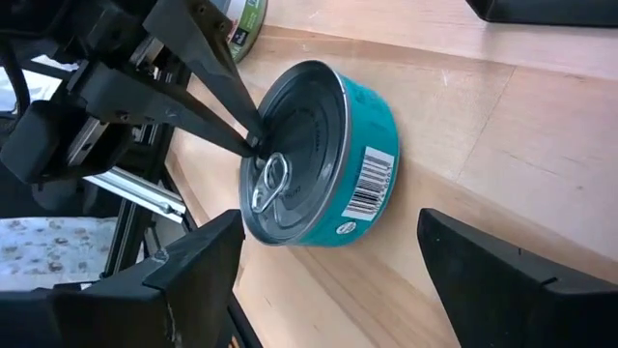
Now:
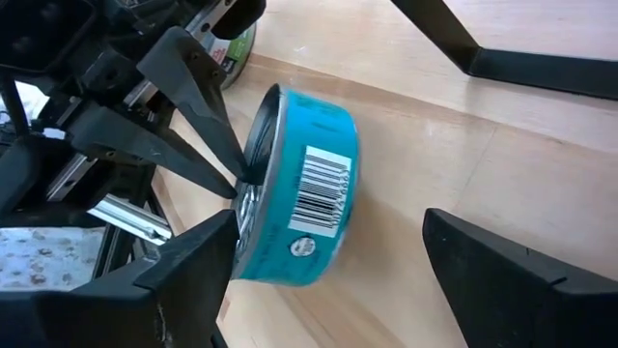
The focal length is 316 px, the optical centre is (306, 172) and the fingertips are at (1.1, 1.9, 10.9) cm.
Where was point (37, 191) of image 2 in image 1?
[58, 156]
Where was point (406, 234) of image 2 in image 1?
[422, 185]
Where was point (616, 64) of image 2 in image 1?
out of view
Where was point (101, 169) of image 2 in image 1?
[113, 130]
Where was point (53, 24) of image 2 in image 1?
out of view
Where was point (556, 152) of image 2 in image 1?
[575, 88]
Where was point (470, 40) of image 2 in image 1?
out of view
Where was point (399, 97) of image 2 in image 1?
[413, 51]
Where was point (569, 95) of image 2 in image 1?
[589, 29]
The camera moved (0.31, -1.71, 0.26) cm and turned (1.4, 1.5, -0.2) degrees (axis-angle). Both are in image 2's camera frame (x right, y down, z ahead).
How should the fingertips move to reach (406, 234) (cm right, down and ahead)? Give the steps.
In image 1: (422, 185)
Lens distortion: small
Corrected for the turn = (422, 185) rotated by (-1.4, -1.5, 0.2) degrees = (413, 193)
Shift in y = 193 - 234 = -41 px
Pixels from centre = 193 - 172 = 21 px
Depth = (focal length * move down - pixels from centre * move ahead) / shift = (316 * (-1.71) - 21 * 0.26) / (-41) = (-540.36 - 5.46) / (-41) = -545.82 / (-41) = 13.3 cm
Right of the camera = (x - centre x) * depth / focal length = (406 - 306) * 13.3 / 316 = 4.2 cm
Down from the camera = (y - centre y) * depth / focal length = (234 - 172) * 13.3 / 316 = 2.6 cm
Offset = (right, down, depth) - fingertips = (4.2, 2.6, 13.3) - (1.1, 1.9, 10.9) = (3.1, 0.7, 2.4) cm
Is that point where the fingertips would close? no
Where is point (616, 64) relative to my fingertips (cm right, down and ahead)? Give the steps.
In image 1: out of view, so can't triangulate
Depth ~ 9.0 cm
Right of the camera = (x - centre x) * depth / focal length = (616 - 306) * 9.0 / 316 = 8.8 cm
Down from the camera = (y - centre y) * depth / focal length = (64 - 172) * 9.0 / 316 = -3.1 cm
Offset = (right, down, depth) - fingertips = (8.8, -3.1, 9.0) - (1.1, 1.9, 10.9) = (7.7, -5.0, -1.9) cm
Is that point where the fingertips would close? no
